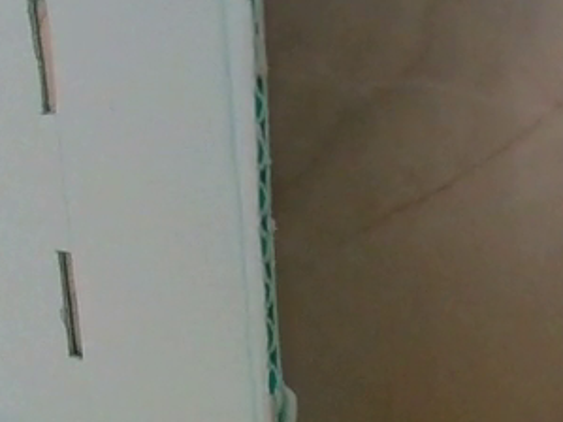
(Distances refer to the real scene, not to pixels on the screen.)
Q: Judging from the image, how far is the spot at [80, 8] from the spot at [449, 215]? Roughly is fine.
A: 3 inches
Q: Judging from the image, how far is the spot at [439, 127] from the spot at [136, 55]? Roughly is fine.
A: 2 inches
Q: The spot at [499, 319] or the spot at [136, 55], farther from camera?
A: The spot at [136, 55]
Q: What distance is the spot at [439, 127] from the camera at? Roughly is fine.
A: 3 inches
Q: Tell me if the spot at [262, 283] is nearer to the camera than 9 inches.
A: Yes
